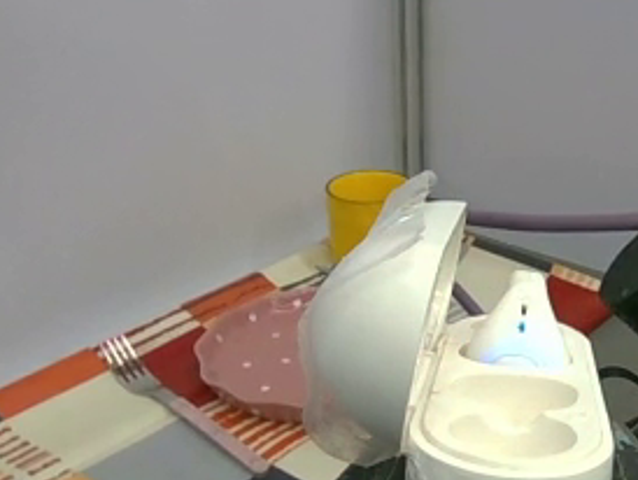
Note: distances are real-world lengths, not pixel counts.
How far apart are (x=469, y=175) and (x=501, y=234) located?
0.291 ft

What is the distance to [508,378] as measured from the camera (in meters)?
0.113

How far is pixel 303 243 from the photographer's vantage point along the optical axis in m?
1.029

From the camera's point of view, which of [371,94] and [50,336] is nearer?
[50,336]

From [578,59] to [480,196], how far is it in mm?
219

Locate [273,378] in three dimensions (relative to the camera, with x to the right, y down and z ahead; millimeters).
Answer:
(-35, 113, 756)

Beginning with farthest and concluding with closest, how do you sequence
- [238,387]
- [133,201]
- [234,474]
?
[133,201] > [238,387] > [234,474]

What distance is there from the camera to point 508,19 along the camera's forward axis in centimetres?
98.1

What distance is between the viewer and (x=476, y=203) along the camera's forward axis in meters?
1.097

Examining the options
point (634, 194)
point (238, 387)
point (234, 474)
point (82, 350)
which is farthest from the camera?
point (634, 194)

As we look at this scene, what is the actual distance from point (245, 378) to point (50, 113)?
0.867ft

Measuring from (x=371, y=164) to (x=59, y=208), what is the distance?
1.303ft

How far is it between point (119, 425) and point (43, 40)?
306 millimetres

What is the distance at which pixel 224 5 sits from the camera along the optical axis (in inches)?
35.26

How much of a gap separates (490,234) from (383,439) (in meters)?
0.945

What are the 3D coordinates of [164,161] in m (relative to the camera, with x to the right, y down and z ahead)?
(-0.137, -0.070, 0.886)

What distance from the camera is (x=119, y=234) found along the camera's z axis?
870mm

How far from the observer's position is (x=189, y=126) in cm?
89.8

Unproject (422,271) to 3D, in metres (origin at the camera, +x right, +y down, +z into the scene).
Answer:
(0.014, 0.004, 0.122)

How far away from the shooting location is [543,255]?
0.952 m

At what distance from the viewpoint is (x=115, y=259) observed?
871 millimetres

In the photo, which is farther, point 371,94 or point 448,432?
point 371,94

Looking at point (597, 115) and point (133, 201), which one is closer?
point (133, 201)
